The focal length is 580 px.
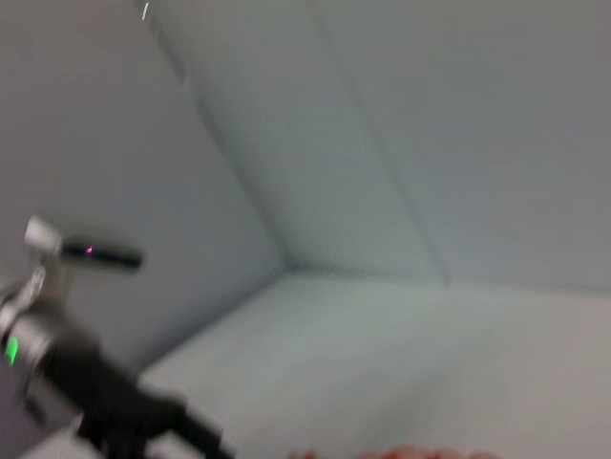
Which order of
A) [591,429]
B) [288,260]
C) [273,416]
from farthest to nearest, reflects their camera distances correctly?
[288,260], [273,416], [591,429]

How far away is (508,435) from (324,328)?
12.62 inches

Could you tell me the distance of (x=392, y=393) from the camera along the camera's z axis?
51.4 cm

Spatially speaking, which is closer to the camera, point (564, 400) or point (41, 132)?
point (564, 400)

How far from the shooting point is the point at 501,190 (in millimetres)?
560

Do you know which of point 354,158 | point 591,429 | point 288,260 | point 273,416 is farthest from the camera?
point 288,260

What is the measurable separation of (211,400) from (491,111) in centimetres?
43.5

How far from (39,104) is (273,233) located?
1.402ft

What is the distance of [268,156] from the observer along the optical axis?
923mm

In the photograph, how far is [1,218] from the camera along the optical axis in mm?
850

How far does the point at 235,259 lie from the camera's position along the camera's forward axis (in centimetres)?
101.5

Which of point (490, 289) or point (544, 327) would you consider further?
point (490, 289)

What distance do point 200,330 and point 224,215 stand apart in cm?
19.9

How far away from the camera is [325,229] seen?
90.3cm

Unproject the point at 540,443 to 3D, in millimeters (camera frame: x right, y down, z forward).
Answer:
(152, 140, 387)

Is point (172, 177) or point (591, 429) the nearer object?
point (591, 429)

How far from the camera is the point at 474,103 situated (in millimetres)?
527

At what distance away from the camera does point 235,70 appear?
2.796 ft

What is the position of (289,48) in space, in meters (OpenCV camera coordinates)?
(-0.027, -0.224, 0.712)

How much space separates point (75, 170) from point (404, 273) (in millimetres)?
525

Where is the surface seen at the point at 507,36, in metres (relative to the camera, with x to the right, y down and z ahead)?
(0.156, -0.155, 0.465)

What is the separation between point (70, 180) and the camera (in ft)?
2.921

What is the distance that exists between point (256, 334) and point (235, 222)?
0.918 feet
